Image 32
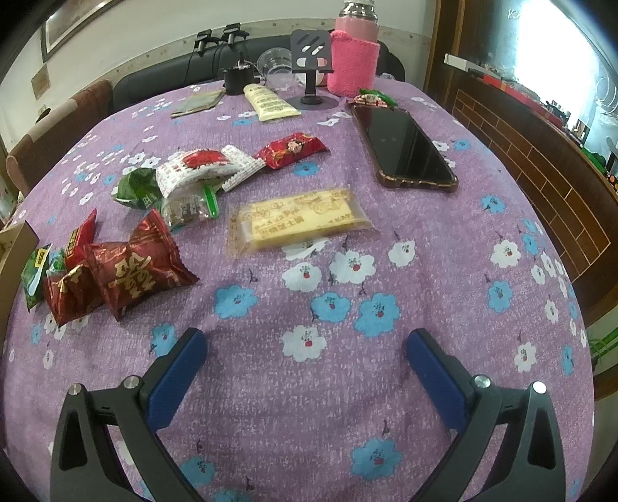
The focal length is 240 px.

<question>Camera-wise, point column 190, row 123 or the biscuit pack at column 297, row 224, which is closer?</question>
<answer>The nearer one is the biscuit pack at column 297, row 224.</answer>
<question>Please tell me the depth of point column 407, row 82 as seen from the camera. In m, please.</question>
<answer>Somewhere near 1.146 metres.</answer>
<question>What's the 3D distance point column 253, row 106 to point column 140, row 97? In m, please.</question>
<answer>~1.386 metres</answer>
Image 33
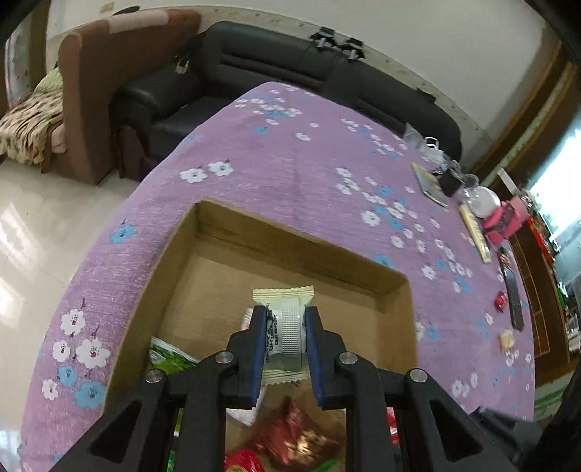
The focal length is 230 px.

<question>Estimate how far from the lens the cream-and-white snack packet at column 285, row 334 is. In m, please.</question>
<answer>I'd estimate 0.106 metres.</answer>
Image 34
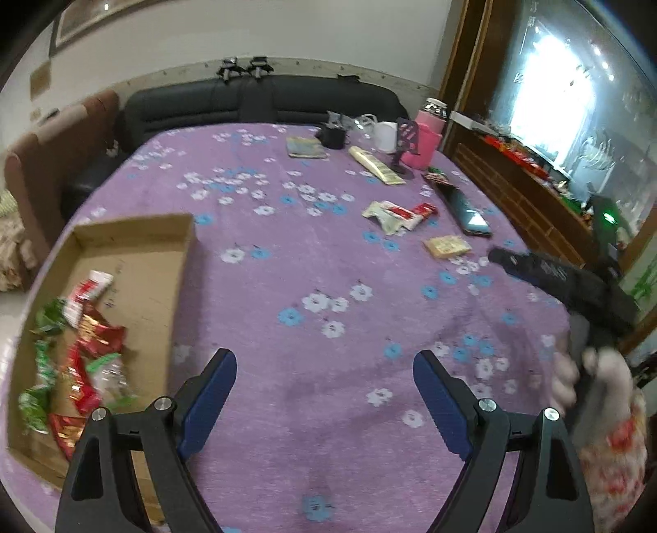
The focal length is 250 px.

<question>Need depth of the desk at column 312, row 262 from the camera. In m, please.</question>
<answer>Roughly 0.281 metres from the viewpoint.</answer>
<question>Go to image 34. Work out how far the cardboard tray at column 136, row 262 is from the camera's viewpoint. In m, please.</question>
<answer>Approximately 0.232 metres.</answer>
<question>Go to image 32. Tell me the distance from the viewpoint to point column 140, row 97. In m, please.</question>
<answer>Roughly 0.907 metres.</answer>
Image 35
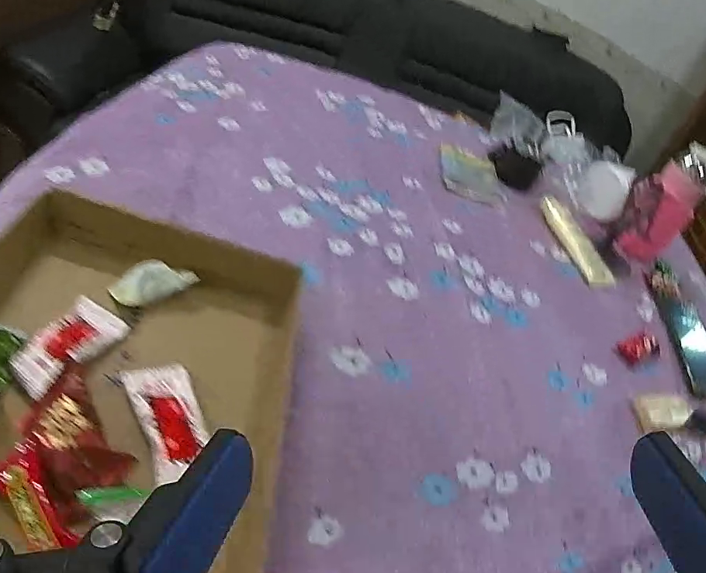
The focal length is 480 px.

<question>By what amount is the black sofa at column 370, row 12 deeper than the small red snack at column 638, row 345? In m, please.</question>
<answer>0.874 metres farther.</answer>
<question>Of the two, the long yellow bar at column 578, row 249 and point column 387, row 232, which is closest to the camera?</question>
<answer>Should be point column 387, row 232.</answer>
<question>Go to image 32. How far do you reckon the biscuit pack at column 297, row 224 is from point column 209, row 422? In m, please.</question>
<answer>It's about 0.117 metres.</answer>
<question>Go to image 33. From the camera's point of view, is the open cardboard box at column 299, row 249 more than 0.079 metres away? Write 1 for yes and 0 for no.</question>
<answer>1</answer>
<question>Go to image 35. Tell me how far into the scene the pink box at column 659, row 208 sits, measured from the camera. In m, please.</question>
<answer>Around 0.510 metres.</answer>
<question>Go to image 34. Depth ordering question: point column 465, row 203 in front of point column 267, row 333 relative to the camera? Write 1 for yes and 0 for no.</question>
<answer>0</answer>
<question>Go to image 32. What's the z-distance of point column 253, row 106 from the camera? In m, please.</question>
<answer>About 0.270 metres.</answer>
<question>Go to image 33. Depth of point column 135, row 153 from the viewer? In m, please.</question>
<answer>It's roughly 0.933 metres from the lens.</answer>
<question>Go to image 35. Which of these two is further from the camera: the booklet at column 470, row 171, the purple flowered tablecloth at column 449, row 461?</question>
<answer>Probably the booklet.</answer>
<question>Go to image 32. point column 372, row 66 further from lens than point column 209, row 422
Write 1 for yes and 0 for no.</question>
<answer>1</answer>
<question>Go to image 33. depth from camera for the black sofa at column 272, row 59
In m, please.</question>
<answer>The black sofa at column 272, row 59 sits about 1.017 metres away.</answer>
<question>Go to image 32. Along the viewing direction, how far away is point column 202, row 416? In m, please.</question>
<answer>About 0.085 metres.</answer>
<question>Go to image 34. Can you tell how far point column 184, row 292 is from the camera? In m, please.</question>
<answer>Estimated at 0.226 metres.</answer>
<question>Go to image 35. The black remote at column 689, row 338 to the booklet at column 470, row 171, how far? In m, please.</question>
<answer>Close to 0.345 metres.</answer>
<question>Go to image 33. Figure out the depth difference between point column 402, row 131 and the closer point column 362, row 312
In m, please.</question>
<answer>Depth difference is 0.990 metres.</answer>
